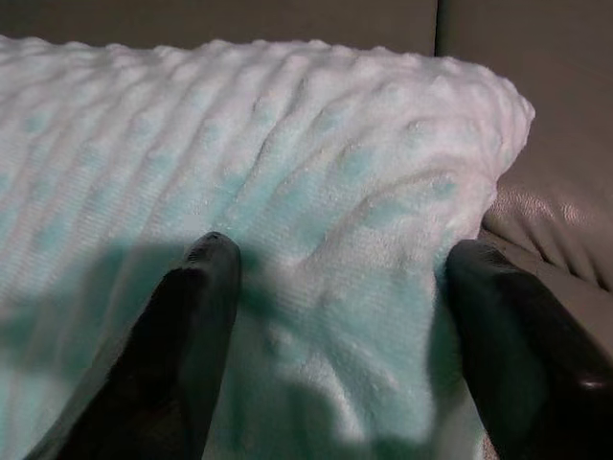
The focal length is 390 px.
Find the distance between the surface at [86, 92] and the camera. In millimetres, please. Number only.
153
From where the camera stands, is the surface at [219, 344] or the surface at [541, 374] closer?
surface at [541, 374]
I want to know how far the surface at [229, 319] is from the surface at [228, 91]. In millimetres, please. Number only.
83
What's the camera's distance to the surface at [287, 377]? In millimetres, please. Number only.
94
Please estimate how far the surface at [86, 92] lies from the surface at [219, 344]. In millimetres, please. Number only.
123
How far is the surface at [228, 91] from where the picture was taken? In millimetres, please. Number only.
138
